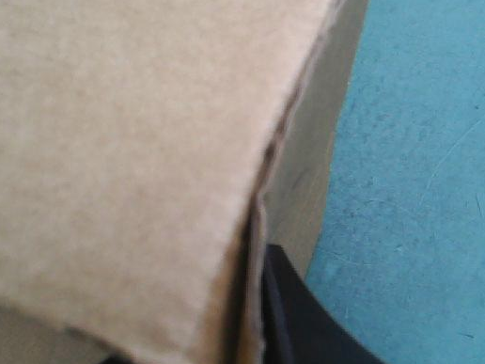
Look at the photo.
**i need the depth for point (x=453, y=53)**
27.1 cm

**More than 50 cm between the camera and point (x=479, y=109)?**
nope

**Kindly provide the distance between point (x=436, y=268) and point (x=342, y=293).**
4.8 cm

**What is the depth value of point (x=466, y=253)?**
23.8 cm

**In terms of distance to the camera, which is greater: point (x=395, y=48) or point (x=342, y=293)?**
point (x=395, y=48)

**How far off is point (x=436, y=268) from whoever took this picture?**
23.8 cm

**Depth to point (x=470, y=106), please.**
26.0 cm

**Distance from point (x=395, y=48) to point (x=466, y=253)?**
12.4 cm

